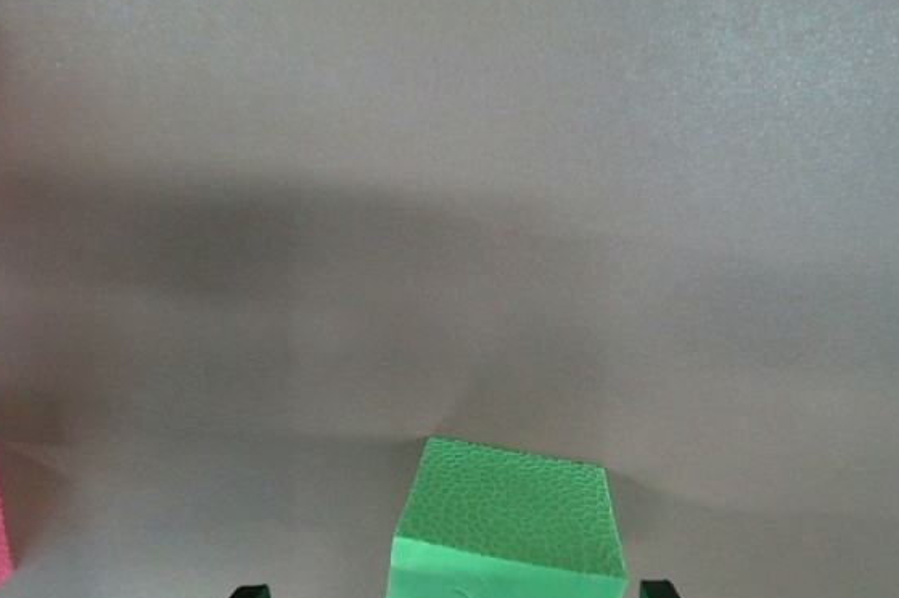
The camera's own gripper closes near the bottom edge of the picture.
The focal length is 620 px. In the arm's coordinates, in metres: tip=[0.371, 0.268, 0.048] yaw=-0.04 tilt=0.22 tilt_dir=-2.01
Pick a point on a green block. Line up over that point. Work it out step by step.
Green block: pixel (497, 597)
Spot straight below the gripper: (456, 593)
Error right in the picture ≈ 0.011 m
Error up in the picture ≈ 0.004 m
Picture right, in the arm's axes = (cos(yaw), sin(yaw)) = (cos(-0.04), sin(-0.04)) = (0.999, -0.040)
Picture up, in the arm's axes = (-sin(yaw), cos(yaw)) = (0.040, 0.999)
Move = error right · picture right + error up · picture up = 0.011 · (0.999, -0.040) + 0.004 · (0.040, 0.999) = (0.011, 0.004) m
Goal = tip + move = (0.371, 0.268) + (0.011, 0.004) = (0.382, 0.272) m
Distance to move = √(0.011² + 0.004²) = 0.012 m
Lined up before moving (within 0.02 m)? 0.012 < 0.02, so yes
